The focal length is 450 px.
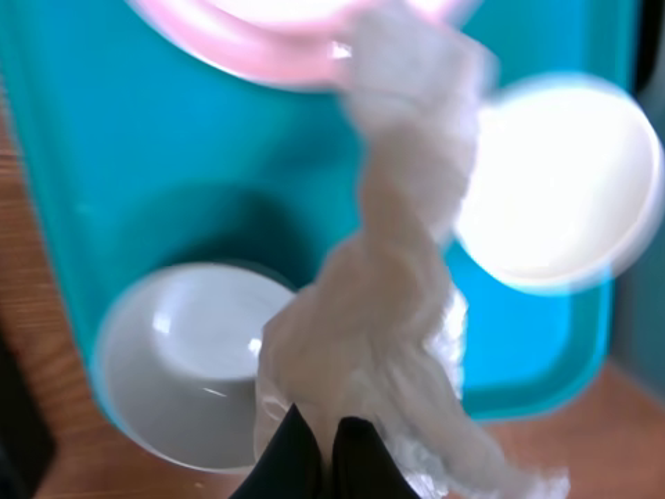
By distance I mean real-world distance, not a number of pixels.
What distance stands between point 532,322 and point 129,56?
268 millimetres

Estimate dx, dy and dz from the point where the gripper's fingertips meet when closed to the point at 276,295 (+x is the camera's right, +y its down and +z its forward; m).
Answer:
(-0.030, -0.008, 0.162)

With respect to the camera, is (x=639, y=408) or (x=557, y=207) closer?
(x=557, y=207)

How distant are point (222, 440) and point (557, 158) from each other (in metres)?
0.221

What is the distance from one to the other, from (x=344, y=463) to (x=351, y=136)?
0.640 feet

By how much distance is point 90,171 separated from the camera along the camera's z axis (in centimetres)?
23.9

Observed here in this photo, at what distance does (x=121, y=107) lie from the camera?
0.755ft

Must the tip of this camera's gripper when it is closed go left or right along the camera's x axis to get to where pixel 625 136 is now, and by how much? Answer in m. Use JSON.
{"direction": "right", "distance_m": 0.107}

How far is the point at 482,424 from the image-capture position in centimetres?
29.5

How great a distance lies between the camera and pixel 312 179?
0.243 m

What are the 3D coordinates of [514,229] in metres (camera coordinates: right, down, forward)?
(0.070, -0.008, 0.173)

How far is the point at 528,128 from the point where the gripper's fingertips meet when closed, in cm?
12.6

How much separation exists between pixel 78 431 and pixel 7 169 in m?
0.173

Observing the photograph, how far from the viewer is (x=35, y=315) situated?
0.877ft

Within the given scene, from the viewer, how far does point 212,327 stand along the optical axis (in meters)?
0.263

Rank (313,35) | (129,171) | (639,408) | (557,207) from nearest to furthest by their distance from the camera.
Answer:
1. (557,207)
2. (313,35)
3. (129,171)
4. (639,408)

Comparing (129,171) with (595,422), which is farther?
(595,422)

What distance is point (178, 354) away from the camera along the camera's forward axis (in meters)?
0.267

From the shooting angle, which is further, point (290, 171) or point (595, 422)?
point (595, 422)

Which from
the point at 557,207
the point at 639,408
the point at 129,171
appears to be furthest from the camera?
the point at 639,408

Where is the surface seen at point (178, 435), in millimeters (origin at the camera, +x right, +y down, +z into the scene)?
(-87, 105, 251)

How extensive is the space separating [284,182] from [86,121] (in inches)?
4.22

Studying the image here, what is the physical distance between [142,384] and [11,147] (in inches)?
5.72

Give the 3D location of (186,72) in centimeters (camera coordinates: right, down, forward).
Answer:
(-7.4, -8.9, 22.6)

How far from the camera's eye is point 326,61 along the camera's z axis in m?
0.212

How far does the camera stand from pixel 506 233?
0.564 ft

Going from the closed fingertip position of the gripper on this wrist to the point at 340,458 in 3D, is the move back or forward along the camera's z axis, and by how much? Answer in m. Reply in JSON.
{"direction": "back", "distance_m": 0.030}
